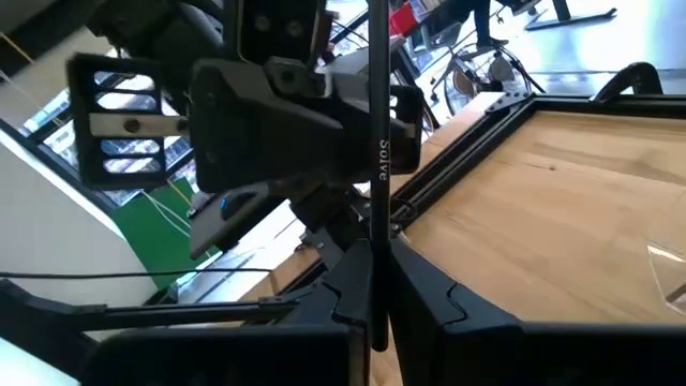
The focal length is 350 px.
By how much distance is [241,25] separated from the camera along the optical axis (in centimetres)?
18.2

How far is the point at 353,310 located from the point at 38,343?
513mm

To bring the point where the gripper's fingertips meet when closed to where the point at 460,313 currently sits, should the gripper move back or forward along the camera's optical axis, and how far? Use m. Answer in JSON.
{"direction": "back", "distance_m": 0.047}

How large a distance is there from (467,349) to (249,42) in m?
0.19

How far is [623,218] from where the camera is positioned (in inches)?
13.42

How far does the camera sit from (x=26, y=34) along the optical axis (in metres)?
2.49

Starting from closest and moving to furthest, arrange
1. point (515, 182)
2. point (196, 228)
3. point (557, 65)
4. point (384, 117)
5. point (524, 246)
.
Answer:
point (384, 117) → point (524, 246) → point (515, 182) → point (196, 228) → point (557, 65)

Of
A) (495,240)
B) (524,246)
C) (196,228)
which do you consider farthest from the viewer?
(196,228)

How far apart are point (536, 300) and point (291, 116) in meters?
0.31

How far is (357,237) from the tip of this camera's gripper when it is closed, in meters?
0.40

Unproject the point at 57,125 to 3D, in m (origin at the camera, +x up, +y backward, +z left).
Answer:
(0.527, -2.658, 2.262)

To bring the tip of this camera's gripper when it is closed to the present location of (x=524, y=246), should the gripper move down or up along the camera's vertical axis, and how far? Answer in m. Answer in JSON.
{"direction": "down", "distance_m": 0.039}

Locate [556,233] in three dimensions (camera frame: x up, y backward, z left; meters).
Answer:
(-0.042, -0.372, -0.224)

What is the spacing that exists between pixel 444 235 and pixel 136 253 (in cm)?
318.8

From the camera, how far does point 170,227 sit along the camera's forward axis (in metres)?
2.83

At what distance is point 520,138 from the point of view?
532 millimetres

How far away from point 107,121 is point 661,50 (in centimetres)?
256.4

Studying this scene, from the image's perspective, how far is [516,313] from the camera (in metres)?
0.33

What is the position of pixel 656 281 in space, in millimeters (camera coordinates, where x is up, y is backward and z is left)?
(-72, -283, -253)

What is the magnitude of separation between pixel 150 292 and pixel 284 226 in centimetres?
291.5

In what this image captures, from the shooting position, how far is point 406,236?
0.52 meters

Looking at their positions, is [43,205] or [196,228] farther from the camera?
[43,205]

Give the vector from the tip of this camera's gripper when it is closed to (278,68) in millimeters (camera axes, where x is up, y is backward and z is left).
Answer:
(79, -56, 45)

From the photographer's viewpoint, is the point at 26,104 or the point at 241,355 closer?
the point at 241,355

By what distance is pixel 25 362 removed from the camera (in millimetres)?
406

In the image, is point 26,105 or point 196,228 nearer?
point 196,228

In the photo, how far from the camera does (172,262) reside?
296.6cm
